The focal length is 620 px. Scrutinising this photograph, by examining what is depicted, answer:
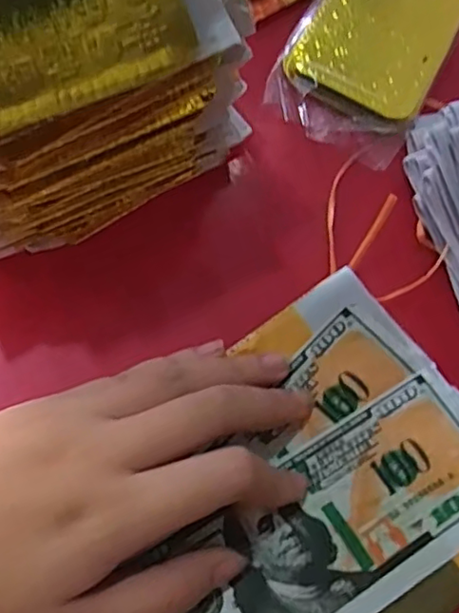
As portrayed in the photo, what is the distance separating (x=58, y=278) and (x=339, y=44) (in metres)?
0.184

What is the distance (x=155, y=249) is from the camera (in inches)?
10.83

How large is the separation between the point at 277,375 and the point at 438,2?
0.736 feet

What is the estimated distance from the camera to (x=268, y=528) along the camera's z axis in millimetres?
235

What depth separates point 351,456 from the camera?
0.815 feet

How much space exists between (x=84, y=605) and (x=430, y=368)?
15.8 centimetres

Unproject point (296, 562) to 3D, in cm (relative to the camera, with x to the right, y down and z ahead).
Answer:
(2.4, 9.3, 23.0)

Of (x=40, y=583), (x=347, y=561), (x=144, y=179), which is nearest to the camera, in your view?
(x=40, y=583)

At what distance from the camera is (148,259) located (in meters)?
0.273

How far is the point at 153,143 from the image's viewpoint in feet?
0.787

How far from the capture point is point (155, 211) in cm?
27.7

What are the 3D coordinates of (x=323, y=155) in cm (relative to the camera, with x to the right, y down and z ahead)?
(4.5, -7.3, 29.9)

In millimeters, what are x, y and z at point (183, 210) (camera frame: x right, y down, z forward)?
(-21, -44, 282)

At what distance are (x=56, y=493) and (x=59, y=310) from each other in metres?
0.088

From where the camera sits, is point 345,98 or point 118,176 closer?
point 118,176

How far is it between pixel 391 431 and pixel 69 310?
140 mm

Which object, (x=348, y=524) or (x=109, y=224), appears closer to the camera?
(x=348, y=524)

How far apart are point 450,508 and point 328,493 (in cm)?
4.6

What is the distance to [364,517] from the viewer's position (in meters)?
0.238

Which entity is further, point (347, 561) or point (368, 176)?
point (368, 176)

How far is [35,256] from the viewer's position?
0.259 m

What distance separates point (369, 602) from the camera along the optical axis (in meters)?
0.225

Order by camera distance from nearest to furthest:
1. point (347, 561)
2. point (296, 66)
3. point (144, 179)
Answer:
point (347, 561) → point (144, 179) → point (296, 66)
